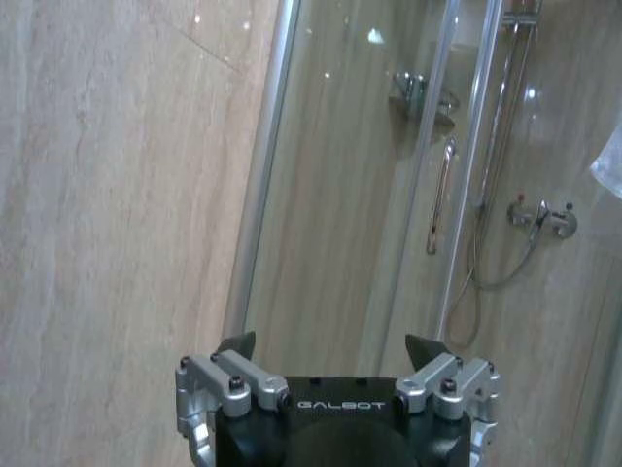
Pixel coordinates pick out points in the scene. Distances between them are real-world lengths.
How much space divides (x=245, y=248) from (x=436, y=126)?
0.445 m

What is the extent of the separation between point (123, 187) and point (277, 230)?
0.305 m

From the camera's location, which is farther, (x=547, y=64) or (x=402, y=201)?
(x=547, y=64)

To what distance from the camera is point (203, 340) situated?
719mm

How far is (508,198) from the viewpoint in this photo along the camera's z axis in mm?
1140

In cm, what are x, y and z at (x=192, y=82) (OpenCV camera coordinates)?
(-23.4, -22.5, 61.3)

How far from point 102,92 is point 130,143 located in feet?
0.225

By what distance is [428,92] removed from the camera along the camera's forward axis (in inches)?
22.71

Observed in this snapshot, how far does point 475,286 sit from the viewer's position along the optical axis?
1164mm

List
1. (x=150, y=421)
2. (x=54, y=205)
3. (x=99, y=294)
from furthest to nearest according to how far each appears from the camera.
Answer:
(x=150, y=421)
(x=99, y=294)
(x=54, y=205)

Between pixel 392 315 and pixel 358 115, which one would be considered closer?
pixel 392 315

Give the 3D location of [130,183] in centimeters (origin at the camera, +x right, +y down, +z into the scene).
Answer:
(-31.9, -7.2, 55.4)

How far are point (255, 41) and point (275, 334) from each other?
19.26 inches

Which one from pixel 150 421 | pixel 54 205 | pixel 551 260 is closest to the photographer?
pixel 54 205

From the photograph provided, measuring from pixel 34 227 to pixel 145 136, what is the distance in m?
0.190

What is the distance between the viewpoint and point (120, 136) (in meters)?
0.531

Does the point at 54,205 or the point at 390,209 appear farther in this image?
the point at 390,209

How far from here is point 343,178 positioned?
65.6cm

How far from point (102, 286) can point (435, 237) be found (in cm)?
58.2

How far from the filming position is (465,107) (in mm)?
563

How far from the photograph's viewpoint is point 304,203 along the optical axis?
695 millimetres

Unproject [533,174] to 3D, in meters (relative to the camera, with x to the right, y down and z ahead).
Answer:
(0.764, -0.167, 1.113)

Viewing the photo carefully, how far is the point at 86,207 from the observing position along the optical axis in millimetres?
507
